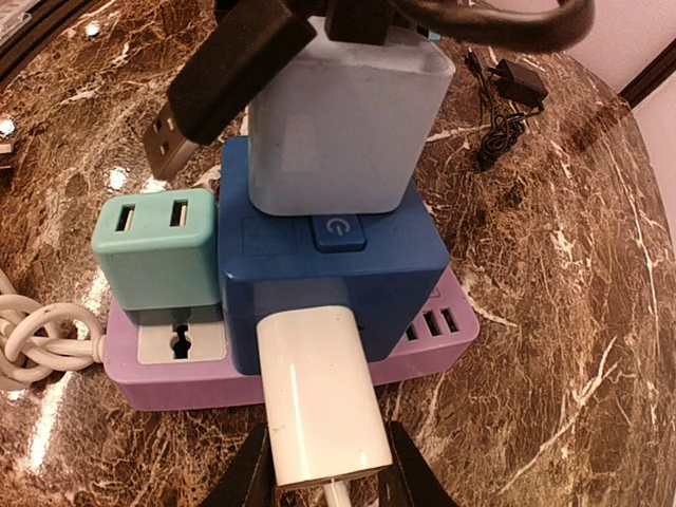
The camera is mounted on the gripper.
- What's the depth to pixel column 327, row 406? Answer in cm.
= 7.9
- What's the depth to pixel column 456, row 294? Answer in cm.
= 16.1
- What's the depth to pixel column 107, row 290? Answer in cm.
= 15.9
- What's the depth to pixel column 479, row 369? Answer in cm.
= 19.3
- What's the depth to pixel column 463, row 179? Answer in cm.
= 24.4
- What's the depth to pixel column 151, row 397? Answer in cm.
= 12.1
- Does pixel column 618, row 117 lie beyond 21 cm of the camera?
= yes
